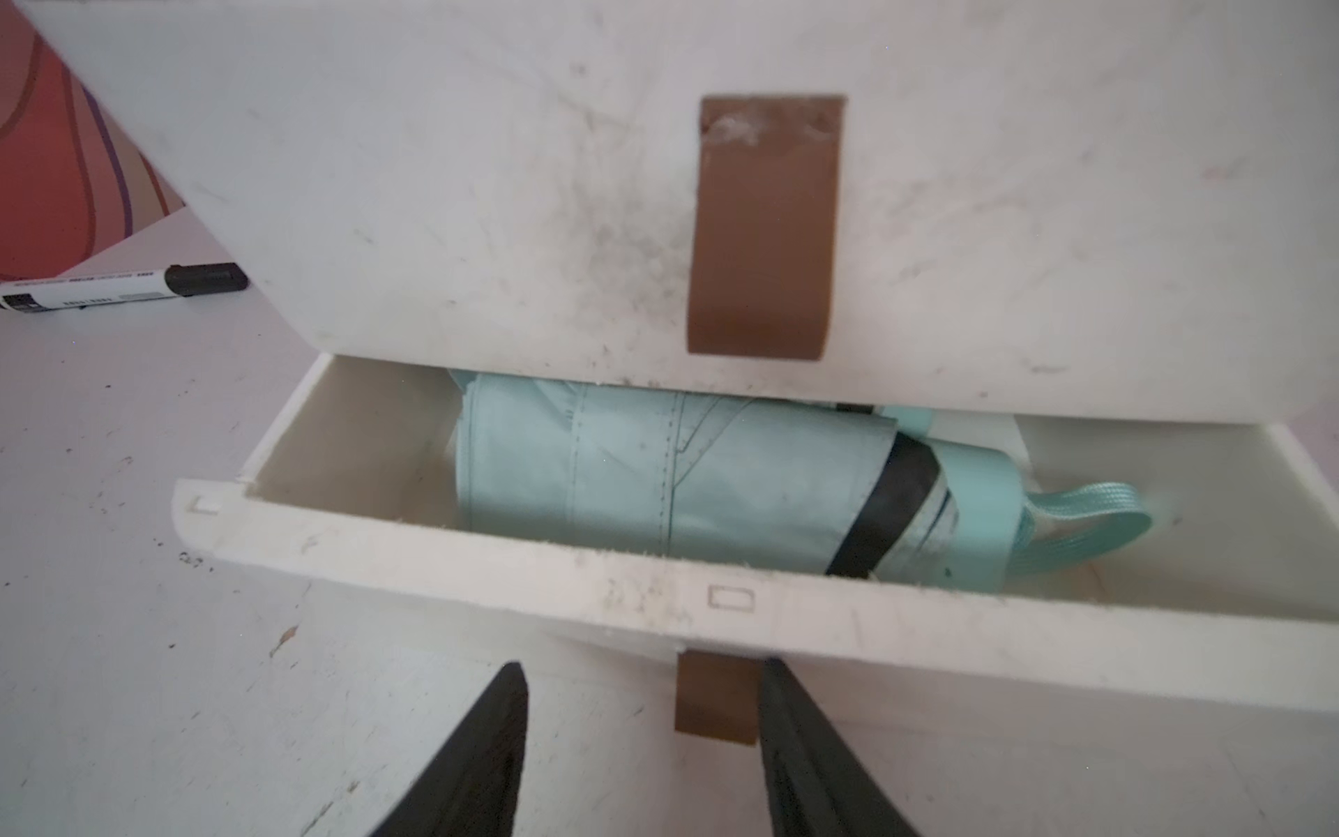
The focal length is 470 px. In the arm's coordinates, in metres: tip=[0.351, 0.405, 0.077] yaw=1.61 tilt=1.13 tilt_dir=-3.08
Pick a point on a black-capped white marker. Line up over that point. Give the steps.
Black-capped white marker: pixel (188, 280)
Where the gripper would land: (659, 725)
Offset right in the image ≈ -0.276 m
Offset up in the image ≈ 0.209 m
Image right, in the arm's axes = (cos(yaw), sin(yaw)) = (cos(1.61), sin(1.61)) = (-0.039, 0.999)
Image up, in the arm's axes = (-sin(yaw), cos(yaw)) = (-0.999, -0.039)
Move = offset right × image right + offset up × image up = -0.276 × (-0.039, 0.999) + 0.209 × (-0.999, -0.039) = (-0.198, -0.284) m
Target = tip + move = (0.351, 0.405) + (-0.198, -0.284) = (0.153, 0.121) m
Length of the move = √((-0.198)² + (-0.284)²) = 0.346 m
Lined up already (within 0.02 m)? 0.346 ≥ 0.02, so no
